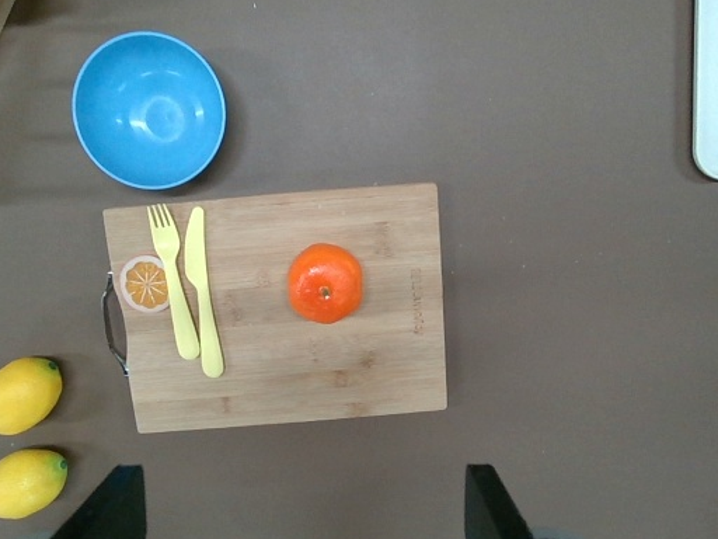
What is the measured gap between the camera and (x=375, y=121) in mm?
534

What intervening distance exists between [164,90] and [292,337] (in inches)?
10.54

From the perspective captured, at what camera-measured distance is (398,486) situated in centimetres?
60.2

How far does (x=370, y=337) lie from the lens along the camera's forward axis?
1.830ft

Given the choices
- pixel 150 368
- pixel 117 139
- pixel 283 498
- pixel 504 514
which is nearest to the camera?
pixel 504 514

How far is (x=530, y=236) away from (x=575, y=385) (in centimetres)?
17.2

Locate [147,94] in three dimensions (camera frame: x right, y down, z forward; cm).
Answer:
(-19.7, -16.3, 50.0)

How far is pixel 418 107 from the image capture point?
0.53m

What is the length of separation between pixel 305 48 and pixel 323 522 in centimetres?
50.3

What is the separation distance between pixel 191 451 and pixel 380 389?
0.713ft

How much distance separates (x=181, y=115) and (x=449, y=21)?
0.887ft

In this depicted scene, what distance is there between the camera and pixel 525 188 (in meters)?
0.55

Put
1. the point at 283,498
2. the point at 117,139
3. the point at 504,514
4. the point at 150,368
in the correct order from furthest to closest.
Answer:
the point at 283,498
the point at 150,368
the point at 117,139
the point at 504,514

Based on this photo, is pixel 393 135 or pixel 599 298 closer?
pixel 393 135

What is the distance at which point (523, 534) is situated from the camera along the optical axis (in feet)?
0.38

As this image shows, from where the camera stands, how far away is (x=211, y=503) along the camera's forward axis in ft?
1.95

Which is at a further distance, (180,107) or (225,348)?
(225,348)

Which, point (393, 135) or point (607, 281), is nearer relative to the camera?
point (393, 135)

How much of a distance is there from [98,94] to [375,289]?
12.36 inches

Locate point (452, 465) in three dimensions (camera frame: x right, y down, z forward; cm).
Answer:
(10.3, 21.6, 60.0)

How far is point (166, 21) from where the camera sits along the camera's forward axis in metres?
0.51

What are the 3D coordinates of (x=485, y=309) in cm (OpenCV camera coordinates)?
(13.2, 4.2, 57.2)

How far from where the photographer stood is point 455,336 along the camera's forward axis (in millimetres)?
575
